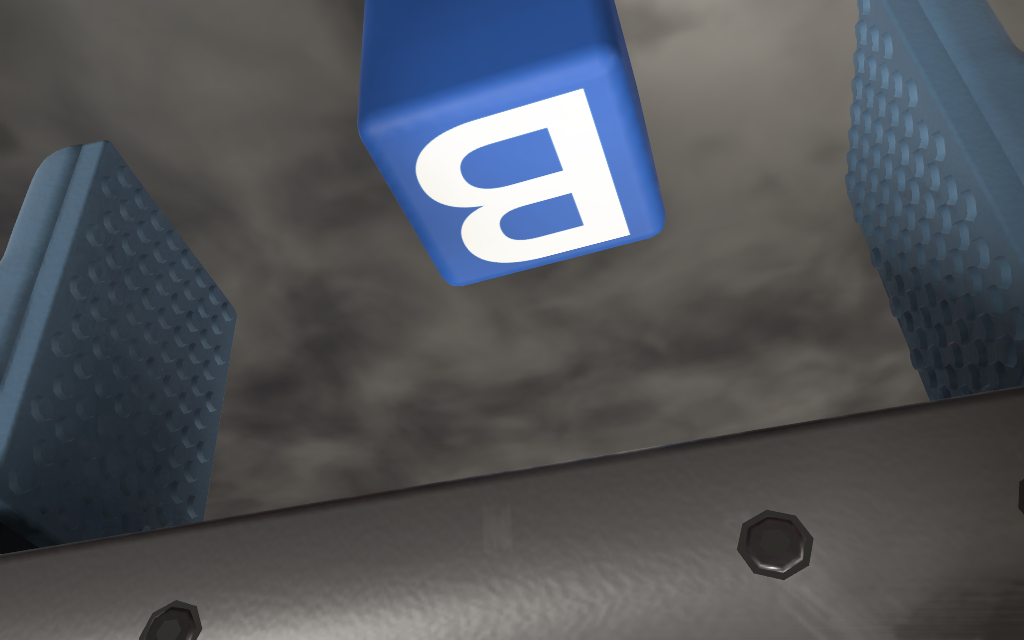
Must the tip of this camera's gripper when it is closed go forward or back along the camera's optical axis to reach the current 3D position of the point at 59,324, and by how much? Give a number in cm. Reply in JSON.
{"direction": "back", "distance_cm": 2.5}

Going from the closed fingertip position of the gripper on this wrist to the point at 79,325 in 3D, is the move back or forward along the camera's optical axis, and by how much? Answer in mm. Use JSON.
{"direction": "back", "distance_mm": 23}

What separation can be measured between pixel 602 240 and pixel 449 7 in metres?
0.051

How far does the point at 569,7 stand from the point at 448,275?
2.21 inches

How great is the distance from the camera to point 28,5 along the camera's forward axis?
18.3 centimetres

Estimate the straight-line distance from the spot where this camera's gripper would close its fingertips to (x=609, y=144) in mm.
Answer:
36

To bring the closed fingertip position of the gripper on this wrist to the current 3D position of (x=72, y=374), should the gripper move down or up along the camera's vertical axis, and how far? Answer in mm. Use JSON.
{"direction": "down", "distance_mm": 27}

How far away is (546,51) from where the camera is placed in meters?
0.150

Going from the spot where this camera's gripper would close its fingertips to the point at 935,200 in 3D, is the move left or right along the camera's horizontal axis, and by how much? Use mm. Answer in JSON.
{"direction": "right", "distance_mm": 46}

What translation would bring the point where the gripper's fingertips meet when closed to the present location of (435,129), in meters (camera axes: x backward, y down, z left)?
(-0.025, -0.010, 0.011)

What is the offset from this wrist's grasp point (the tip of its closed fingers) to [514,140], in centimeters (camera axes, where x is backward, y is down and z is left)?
(-2.8, -0.9, -0.2)

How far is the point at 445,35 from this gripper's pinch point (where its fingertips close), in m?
0.043

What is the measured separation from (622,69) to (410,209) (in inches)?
1.79

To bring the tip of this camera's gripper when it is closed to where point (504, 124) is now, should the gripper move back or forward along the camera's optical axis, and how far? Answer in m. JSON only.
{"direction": "forward", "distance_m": 0.025}

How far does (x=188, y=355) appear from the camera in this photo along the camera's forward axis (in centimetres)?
13.2

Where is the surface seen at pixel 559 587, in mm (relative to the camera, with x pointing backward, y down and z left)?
(-63, 18, -3)

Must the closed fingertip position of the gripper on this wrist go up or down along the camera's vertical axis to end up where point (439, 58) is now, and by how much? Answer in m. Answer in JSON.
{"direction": "up", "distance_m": 0.023}

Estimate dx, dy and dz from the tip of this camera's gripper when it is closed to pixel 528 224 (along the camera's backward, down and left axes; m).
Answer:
(-0.044, 0.004, -0.005)

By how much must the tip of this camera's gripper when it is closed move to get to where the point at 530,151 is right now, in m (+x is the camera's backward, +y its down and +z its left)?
(-0.030, -0.007, -0.005)

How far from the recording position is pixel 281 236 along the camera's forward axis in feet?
0.779
